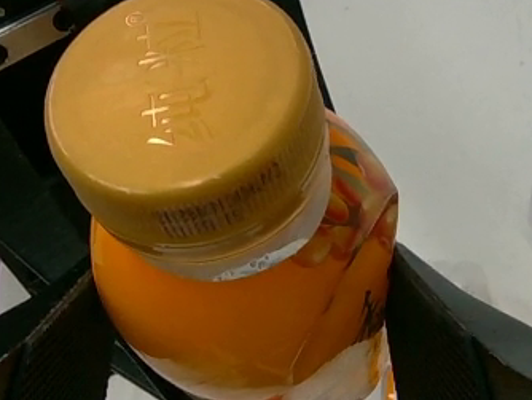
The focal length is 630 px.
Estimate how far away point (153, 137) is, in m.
0.085
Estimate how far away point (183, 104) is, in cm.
8.8
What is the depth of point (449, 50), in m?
0.568
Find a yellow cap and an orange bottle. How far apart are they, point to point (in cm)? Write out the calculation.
Yellow cap: at (185, 110), depth ≈ 8.7 cm
Orange bottle: at (241, 209), depth ≈ 8.6 cm
Offset in the image plane ≈ 1.6 cm
Depth offset = 8.7 − 8.6 = 0.1 cm
Total distance = √(offset in the image plane² + depth offset²) = √(1.6² + 0.1²) = 1.6 cm
